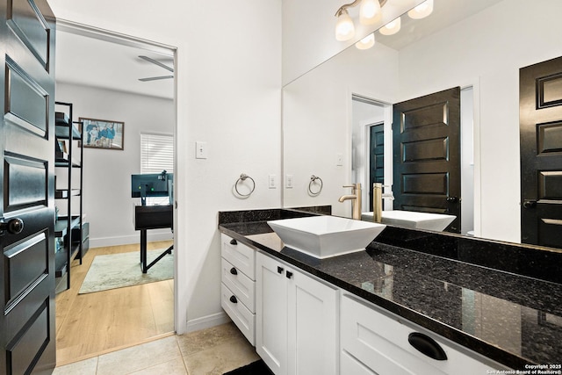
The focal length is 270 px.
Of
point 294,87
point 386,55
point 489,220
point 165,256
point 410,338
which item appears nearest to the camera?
point 410,338

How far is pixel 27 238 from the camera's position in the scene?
1204 millimetres

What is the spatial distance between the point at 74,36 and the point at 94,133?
6.10ft

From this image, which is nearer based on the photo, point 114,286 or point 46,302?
point 46,302

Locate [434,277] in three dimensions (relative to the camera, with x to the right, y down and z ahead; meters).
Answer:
(0.52, 0.31, 0.90)

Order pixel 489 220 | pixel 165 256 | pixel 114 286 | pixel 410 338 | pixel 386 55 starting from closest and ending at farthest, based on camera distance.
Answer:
pixel 410 338
pixel 489 220
pixel 386 55
pixel 114 286
pixel 165 256

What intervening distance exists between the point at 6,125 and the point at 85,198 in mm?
3856

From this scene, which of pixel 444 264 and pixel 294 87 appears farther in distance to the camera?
pixel 294 87

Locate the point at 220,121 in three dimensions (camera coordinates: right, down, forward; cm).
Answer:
(-45, -50, 200)

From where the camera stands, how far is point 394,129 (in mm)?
1399

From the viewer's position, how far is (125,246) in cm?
443

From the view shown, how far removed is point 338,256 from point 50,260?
5.18ft

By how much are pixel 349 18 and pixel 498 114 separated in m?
1.07

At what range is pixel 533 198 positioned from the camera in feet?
2.92

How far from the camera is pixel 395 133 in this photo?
140 centimetres

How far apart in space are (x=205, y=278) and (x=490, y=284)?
170 centimetres

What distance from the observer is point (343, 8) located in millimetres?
1631

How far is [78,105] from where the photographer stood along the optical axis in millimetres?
4180

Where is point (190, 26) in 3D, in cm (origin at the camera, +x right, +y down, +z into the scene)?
(-64, -114, 188)

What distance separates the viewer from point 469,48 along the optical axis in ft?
3.52

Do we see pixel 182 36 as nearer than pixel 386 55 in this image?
No

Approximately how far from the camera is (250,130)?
7.00 feet

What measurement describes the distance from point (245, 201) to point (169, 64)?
2.59m
